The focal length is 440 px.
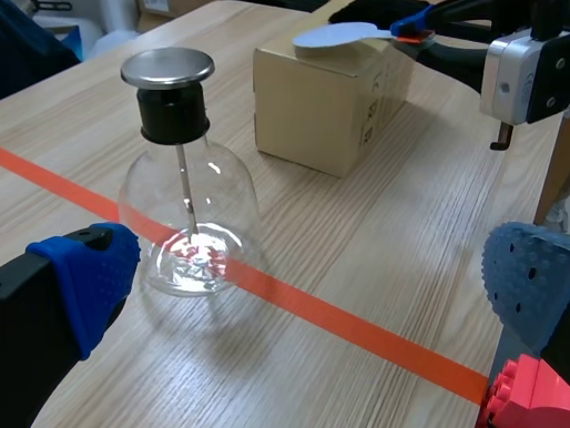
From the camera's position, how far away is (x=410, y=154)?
1.428ft

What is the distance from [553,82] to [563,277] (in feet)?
0.590

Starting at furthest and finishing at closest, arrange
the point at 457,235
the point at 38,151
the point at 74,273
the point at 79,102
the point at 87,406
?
the point at 79,102, the point at 38,151, the point at 457,235, the point at 87,406, the point at 74,273

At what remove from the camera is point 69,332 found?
0.089 metres

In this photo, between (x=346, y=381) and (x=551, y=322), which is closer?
(x=551, y=322)

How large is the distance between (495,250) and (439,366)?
0.189 m

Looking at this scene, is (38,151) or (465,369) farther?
(38,151)

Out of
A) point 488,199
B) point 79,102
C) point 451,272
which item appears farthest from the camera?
point 79,102

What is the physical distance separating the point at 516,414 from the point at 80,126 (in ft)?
1.548

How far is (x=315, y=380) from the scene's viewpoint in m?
0.261

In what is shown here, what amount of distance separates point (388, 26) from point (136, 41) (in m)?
0.419

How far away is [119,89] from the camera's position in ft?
1.777

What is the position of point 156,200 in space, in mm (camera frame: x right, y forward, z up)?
(-77, 262, 8)

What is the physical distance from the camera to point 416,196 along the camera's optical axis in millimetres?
387

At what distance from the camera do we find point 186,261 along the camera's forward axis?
0.281 meters

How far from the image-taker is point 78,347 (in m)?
0.092

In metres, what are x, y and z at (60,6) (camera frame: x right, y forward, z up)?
(-1.279, 2.468, 1.186)

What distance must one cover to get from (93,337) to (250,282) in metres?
0.224

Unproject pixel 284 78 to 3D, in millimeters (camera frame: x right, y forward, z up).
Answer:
(-1, 371, 115)

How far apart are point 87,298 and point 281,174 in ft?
1.074

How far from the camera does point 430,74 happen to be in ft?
1.847

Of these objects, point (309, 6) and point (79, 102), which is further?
point (309, 6)

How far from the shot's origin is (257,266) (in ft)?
1.077
